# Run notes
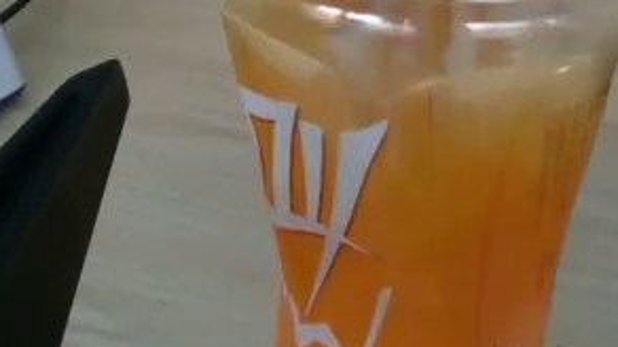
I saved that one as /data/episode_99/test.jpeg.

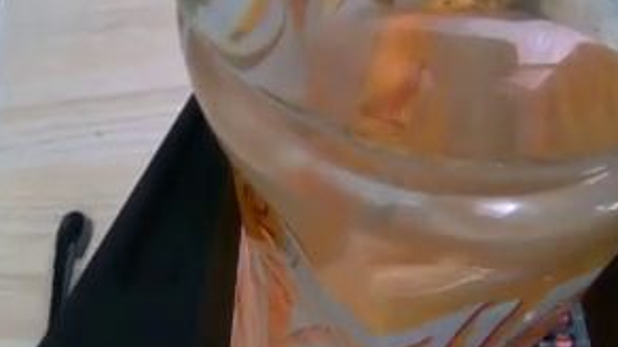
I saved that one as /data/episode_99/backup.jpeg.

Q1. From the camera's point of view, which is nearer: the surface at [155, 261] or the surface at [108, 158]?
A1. surface at [155, 261]

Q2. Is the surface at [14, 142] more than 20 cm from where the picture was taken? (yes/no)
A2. yes

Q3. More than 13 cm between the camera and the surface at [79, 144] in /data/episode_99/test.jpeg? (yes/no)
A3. no

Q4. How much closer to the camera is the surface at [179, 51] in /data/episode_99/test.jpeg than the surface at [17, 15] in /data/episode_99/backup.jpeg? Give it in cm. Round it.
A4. 6

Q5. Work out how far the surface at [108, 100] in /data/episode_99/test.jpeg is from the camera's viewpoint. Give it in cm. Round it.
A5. 11

